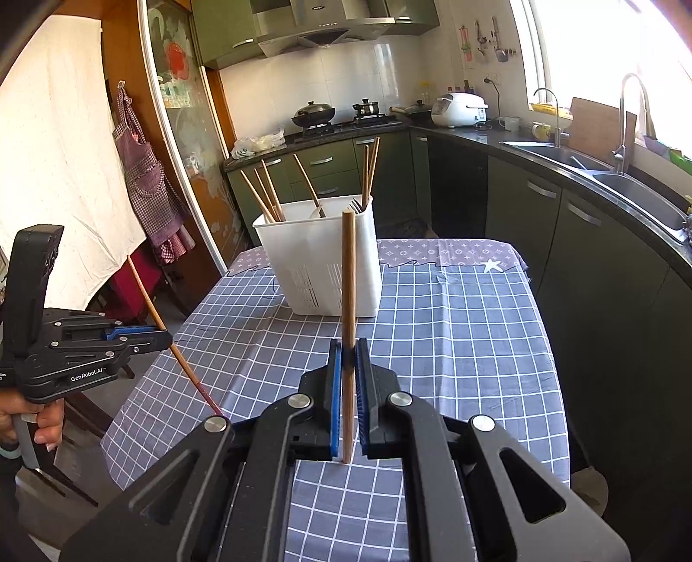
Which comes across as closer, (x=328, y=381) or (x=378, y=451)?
(x=378, y=451)

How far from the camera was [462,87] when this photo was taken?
1361mm

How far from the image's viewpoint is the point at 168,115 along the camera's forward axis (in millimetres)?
904

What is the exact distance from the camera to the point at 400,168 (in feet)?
5.64

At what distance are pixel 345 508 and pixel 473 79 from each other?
2140 millimetres

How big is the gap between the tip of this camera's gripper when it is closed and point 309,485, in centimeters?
17.8

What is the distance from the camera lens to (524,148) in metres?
0.80

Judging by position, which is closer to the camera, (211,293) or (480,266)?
(480,266)

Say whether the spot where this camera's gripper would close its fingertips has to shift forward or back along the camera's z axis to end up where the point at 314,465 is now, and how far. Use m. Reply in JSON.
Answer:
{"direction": "forward", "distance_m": 0.092}

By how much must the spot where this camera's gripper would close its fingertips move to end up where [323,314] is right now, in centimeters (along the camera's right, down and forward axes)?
(-3.0, 0.5, 25.7)

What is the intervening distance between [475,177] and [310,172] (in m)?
1.07

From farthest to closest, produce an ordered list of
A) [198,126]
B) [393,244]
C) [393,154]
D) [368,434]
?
1. [393,154]
2. [198,126]
3. [393,244]
4. [368,434]

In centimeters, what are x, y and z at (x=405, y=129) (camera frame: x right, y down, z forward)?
(41.8, -105.3, 153.9)

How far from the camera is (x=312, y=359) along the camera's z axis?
33.1cm

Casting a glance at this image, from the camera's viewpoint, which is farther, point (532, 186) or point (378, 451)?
point (532, 186)

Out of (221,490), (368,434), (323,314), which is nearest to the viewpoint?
(221,490)

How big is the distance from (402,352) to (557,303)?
725 mm

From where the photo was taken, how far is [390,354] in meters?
0.32

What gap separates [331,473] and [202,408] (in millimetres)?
195

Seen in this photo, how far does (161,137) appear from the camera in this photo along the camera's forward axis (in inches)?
34.63

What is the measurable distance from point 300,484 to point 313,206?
1.070 ft

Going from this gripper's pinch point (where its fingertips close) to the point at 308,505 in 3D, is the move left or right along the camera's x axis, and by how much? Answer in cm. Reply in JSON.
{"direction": "left", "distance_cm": 3.5}

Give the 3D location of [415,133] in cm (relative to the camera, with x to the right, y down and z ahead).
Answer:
(46.1, -97.2, 146.6)

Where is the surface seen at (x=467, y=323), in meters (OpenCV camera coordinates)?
(0.164, 0.050, 0.324)

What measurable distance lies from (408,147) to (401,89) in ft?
2.43

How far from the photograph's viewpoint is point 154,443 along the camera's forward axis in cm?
24.6

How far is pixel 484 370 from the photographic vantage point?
265 millimetres
